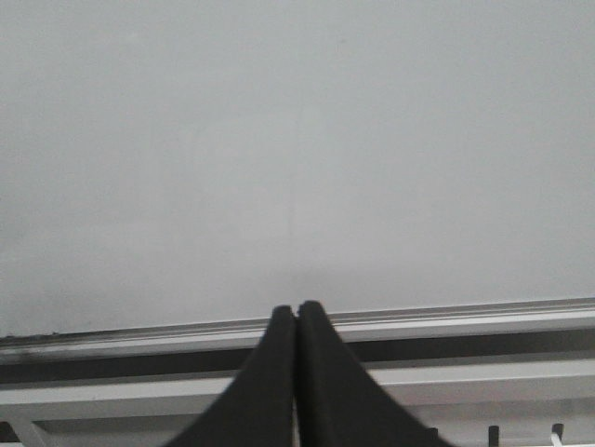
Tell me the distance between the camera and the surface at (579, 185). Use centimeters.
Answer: 22.0cm.
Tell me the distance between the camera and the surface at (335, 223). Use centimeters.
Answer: 24.2cm.
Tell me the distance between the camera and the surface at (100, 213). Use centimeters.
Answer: 25.6cm.
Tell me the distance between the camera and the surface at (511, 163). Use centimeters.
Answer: 21.9cm.
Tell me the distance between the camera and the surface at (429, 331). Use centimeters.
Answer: 26.0cm.
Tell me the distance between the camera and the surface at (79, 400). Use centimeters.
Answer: 32.2cm.
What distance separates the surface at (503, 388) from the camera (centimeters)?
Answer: 27.6cm.
